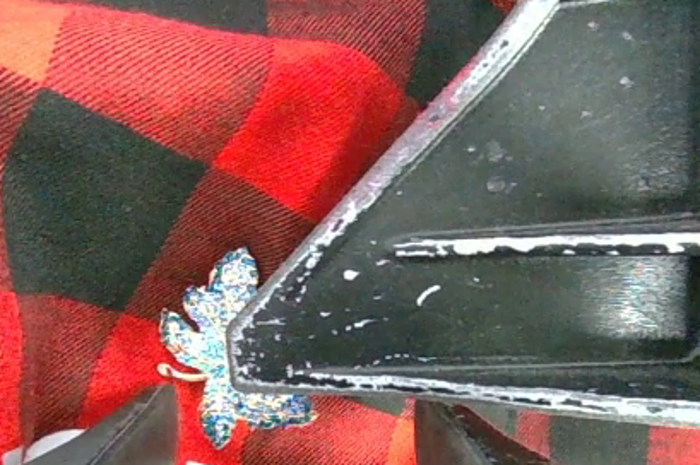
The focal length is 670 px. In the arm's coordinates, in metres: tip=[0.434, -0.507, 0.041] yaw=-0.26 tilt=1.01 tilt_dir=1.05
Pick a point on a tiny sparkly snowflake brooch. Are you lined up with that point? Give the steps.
Tiny sparkly snowflake brooch: pixel (213, 305)
Going straight down, the gripper lands at: (292, 399)
Error right in the image ≈ -0.017 m
Error up in the image ≈ 0.020 m
Image right, in the arm's axes = (cos(yaw), sin(yaw)) = (cos(-0.26), sin(-0.26)) = (0.966, -0.257)
Image up, in the arm's axes = (-sin(yaw), cos(yaw)) = (0.257, 0.966)
Move = error right × image right + error up × image up = -0.017 × (0.966, -0.257) + 0.020 × (0.257, 0.966) = (-0.011, 0.024) m
New position = tip + move = (0.434, -0.507) + (-0.011, 0.024) = (0.423, -0.483) m
Distance to move = √((-0.011)² + 0.024²) = 0.026 m
Lined up (within 0.02 m)? 0.026 ≥ 0.02, so no
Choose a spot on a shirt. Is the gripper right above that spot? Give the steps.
Shirt: pixel (14, 117)
Going straight down, the gripper lands at: (292, 399)
Error right in the image ≈ -0.058 m
Error up in the image ≈ 0.049 m
Image right, in the arm's axes = (cos(yaw), sin(yaw)) = (cos(-0.26), sin(-0.26)) = (0.966, -0.257)
Image up, in the arm's axes = (-sin(yaw), cos(yaw)) = (0.257, 0.966)
Move = error right × image right + error up × image up = -0.058 × (0.966, -0.257) + 0.049 × (0.257, 0.966) = (-0.043, 0.062) m
New position = tip + move = (0.434, -0.507) + (-0.043, 0.062) = (0.391, -0.445) m
Distance to move = √((-0.043)² + 0.062²) = 0.075 m
Lined up (within 0.02 m)? 0.075 ≥ 0.02, so no
